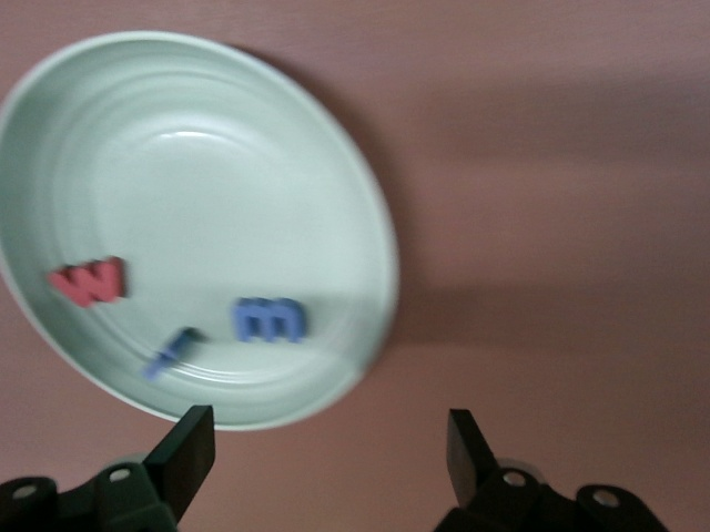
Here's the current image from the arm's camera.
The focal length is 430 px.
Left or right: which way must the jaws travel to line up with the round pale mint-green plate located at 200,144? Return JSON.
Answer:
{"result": "left"}
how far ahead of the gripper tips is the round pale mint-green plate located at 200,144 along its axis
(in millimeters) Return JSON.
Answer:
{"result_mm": 48}
